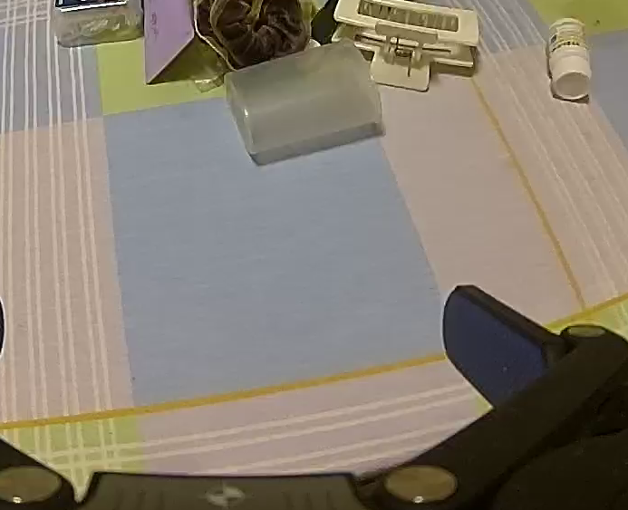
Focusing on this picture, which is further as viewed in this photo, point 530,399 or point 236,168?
point 236,168

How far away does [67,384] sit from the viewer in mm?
291

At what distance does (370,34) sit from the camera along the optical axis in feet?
1.241

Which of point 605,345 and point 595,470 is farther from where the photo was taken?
point 605,345

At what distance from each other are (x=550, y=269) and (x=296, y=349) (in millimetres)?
136

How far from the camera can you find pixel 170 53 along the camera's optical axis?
36.6cm

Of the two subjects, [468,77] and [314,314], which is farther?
[468,77]

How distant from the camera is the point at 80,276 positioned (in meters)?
0.317

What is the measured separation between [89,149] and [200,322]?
121 millimetres

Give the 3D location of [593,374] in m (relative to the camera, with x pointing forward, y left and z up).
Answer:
(0.088, -0.039, -0.018)

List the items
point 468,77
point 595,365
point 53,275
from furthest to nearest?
1. point 468,77
2. point 53,275
3. point 595,365

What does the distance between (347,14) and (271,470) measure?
255 millimetres

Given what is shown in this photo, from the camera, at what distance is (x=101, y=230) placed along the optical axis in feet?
1.084

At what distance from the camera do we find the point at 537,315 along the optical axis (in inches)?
12.71

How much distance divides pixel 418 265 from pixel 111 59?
0.221 meters

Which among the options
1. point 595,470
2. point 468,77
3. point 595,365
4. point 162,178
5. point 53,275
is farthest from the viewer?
point 468,77

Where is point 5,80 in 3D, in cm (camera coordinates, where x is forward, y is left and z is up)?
(37.4, 18.9, 10.4)

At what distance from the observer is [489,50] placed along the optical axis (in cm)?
40.7

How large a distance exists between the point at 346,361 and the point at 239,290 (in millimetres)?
61

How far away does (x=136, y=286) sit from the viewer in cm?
31.8

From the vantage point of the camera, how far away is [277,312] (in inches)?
12.46

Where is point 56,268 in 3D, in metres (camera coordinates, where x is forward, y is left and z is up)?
(0.319, 0.126, -0.009)

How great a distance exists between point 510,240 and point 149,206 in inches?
7.37
